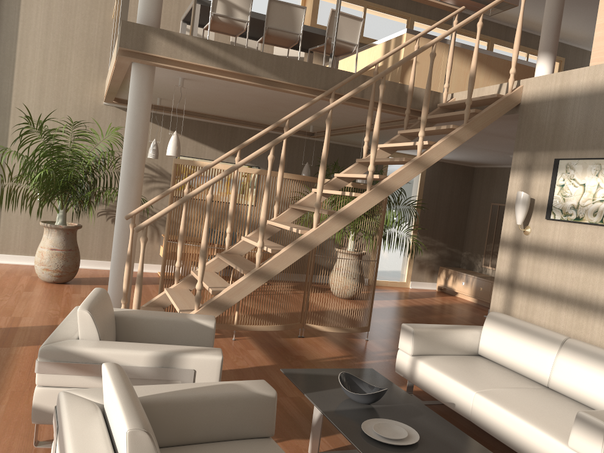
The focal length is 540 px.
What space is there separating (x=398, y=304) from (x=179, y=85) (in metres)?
4.56

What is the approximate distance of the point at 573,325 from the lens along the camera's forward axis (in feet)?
13.2

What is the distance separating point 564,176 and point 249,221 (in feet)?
8.87

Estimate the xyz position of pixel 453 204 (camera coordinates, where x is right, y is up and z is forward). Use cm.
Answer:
(283, 42, 1011)

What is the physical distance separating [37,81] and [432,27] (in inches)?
208

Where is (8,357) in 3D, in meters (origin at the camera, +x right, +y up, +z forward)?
(-2.15, -0.96, 3.94)

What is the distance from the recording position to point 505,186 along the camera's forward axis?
942 centimetres

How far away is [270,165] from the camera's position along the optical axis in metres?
3.96

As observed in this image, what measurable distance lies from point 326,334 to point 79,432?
417cm

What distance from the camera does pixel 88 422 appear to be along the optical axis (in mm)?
1871

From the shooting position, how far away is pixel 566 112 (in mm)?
4276

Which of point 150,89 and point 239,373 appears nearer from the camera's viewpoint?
point 239,373

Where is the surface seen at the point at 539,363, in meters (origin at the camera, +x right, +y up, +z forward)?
(1.61, -0.93, 3.68)

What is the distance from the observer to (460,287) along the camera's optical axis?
30.9ft

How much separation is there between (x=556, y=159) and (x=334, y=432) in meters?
2.72

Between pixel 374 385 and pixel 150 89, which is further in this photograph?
pixel 150 89

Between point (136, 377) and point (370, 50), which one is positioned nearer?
point (136, 377)

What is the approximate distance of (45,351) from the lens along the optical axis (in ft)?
8.52

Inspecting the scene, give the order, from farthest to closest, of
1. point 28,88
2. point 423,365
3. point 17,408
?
point 28,88 → point 423,365 → point 17,408

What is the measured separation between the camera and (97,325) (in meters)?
2.81

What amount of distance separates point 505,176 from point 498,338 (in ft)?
19.8

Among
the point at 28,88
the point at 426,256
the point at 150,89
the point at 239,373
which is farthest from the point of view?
the point at 426,256

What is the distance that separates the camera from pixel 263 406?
2.36 metres
